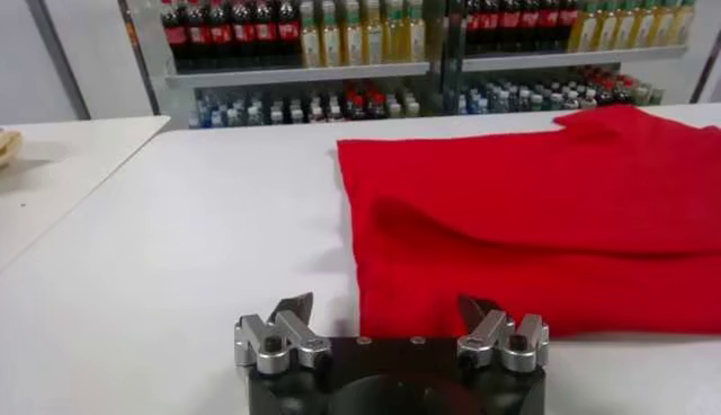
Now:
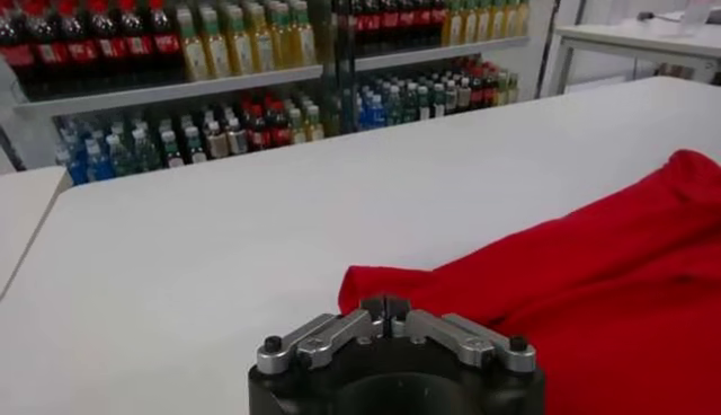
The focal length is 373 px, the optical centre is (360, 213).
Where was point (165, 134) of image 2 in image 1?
[274, 114]
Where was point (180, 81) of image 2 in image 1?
[295, 66]
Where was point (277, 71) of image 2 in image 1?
[384, 65]
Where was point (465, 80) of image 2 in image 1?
[591, 93]
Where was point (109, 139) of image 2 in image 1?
[229, 112]
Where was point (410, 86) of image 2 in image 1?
[523, 93]
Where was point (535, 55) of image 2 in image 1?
[693, 70]
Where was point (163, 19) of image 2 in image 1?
[288, 9]
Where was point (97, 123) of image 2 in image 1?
[226, 99]
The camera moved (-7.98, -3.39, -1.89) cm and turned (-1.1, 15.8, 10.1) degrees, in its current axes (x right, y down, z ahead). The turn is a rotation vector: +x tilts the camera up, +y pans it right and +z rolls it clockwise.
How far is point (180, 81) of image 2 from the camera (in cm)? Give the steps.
Same point in image 1: (295, 66)
Lens distortion: small
With the camera's turn undone = (295, 66) rotated by (1.1, -15.8, -10.1) degrees = (150, 67)
Parallax in x = 150 - 180 = -30 px
Pixels from centre = 150 - 360 = -210 px
Depth = (focal length * move right - pixels from centre * move ahead) / parallax = (373 * (-7.98) - (-210) * (-1.89)) / (-30) = (-2976.54 - 396.9) / (-30) = -3373.44 / (-30) = 112.4 cm
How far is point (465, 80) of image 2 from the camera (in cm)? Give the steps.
Same point in image 1: (591, 93)
Lens distortion: small
With the camera's turn undone = (591, 93) rotated by (1.1, -15.8, -10.1) degrees = (447, 72)
Parallax in x = 447 - 465 = -18 px
Pixels from centre = 447 - 360 = 87 px
Depth = (focal length * move right - pixels from centre * move ahead) / parallax = (373 * (-7.98) - 87 * (-1.89)) / (-18) = (-2976.54 - (-164.43)) / (-18) = -2812.11 / (-18) = 156.2 cm
